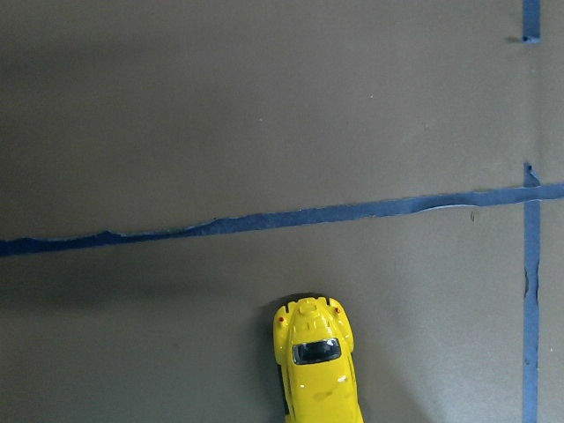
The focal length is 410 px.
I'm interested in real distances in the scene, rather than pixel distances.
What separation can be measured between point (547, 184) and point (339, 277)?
138mm

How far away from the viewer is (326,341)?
222 millimetres

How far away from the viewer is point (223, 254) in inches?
9.58

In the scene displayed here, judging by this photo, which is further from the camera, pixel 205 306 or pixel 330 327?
pixel 205 306

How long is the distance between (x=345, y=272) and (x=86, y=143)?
0.17 meters

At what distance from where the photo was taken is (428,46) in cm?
22.9

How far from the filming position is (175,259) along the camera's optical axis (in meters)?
0.24

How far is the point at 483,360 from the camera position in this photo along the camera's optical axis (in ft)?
0.87

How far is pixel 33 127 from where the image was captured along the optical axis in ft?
0.74

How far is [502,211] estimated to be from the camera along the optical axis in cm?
24.9

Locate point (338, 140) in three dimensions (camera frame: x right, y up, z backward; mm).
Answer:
(32, 40, -236)

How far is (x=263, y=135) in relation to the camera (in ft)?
0.76

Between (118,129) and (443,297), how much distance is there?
0.719 ft

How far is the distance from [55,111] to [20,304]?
11.6 cm

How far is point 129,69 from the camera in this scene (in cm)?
22.2

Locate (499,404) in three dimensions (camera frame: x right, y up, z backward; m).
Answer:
(0.145, -0.131, -0.272)

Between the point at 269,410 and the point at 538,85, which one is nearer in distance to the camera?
the point at 538,85

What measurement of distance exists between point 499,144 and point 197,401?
0.24 meters

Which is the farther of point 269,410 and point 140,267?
point 269,410

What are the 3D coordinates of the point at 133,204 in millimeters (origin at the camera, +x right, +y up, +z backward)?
(-86, 4, -235)

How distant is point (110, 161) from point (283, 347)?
0.469 ft
